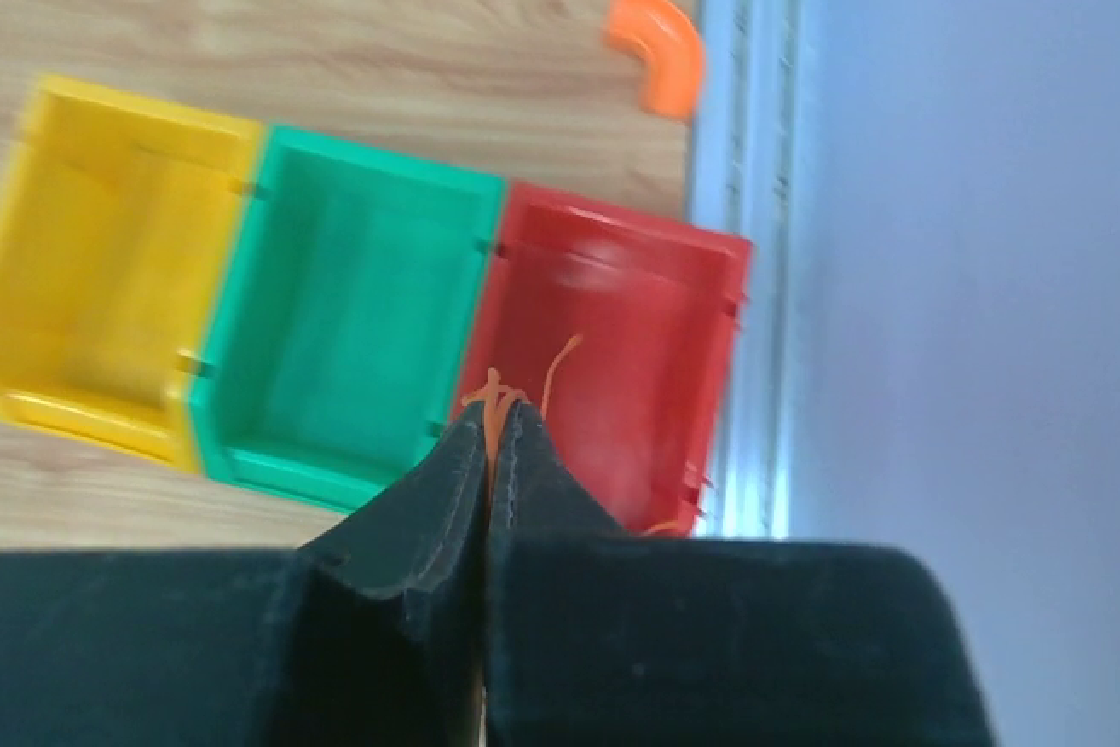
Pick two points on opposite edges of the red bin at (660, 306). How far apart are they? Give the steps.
True span ≈ 11.7 cm
Edges: (475, 329), (721, 393)
Span in the image = √((721 − 475)² + (393 − 329)²) = 254 px
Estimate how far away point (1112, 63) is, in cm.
22.0
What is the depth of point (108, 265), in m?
0.424
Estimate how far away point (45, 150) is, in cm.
36.3
